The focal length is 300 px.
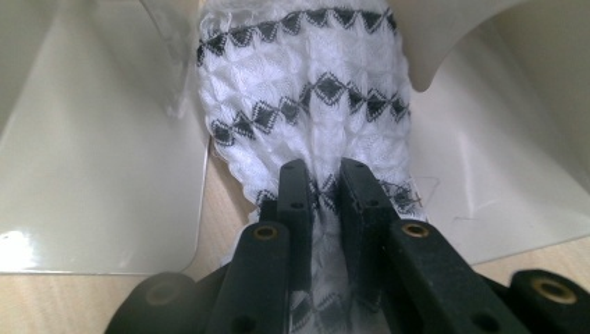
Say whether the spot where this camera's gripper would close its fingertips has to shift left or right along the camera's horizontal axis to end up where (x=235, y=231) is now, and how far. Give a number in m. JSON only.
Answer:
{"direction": "left", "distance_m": 0.032}

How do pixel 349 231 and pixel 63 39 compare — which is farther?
pixel 63 39

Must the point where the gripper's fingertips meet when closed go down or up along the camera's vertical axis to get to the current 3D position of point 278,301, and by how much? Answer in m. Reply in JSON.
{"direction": "down", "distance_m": 0.017}

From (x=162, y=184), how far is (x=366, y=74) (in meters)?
0.094

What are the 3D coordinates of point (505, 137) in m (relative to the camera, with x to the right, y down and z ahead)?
(0.106, -0.015, 0.151)

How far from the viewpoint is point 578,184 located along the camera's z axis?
0.472ft

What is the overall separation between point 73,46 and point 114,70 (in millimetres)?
27

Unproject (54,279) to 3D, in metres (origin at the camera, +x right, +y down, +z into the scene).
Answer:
(-0.087, 0.041, 0.109)

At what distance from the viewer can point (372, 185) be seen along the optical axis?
0.283 feet

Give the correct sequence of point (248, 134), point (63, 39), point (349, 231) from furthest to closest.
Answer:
point (63, 39)
point (248, 134)
point (349, 231)

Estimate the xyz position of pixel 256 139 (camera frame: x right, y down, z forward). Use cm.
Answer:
(-1.4, -1.0, 11.2)

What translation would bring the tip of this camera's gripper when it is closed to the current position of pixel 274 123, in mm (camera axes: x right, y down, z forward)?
(-16, -23, 1)

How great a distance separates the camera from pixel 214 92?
121 mm

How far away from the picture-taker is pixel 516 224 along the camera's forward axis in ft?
0.437

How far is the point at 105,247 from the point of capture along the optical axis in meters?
0.114

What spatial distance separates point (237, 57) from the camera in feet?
0.398

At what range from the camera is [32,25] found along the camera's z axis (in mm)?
152

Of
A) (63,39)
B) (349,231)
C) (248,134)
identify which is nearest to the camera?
(349,231)

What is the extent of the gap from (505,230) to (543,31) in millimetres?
99

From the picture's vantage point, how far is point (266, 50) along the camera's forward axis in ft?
0.398

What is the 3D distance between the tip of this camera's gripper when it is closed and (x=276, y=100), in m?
0.036

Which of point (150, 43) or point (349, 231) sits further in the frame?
point (150, 43)

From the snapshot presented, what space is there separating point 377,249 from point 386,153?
0.050 meters

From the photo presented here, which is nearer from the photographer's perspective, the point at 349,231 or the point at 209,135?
the point at 349,231

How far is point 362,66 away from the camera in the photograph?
0.118m

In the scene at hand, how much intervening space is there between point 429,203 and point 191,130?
0.110 m

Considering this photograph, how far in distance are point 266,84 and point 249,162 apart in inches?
1.27
